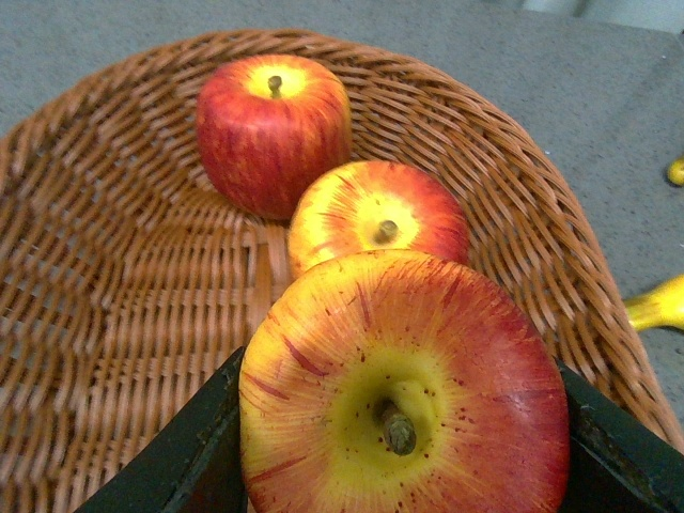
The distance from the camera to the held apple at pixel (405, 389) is 7.6 centimetres.
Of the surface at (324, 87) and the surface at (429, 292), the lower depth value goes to the surface at (429, 292).
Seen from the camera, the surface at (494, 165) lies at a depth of 20.3 centimetres.
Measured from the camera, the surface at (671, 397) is 20.6 centimetres away.
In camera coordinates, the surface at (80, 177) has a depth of 18.5 centimetres.
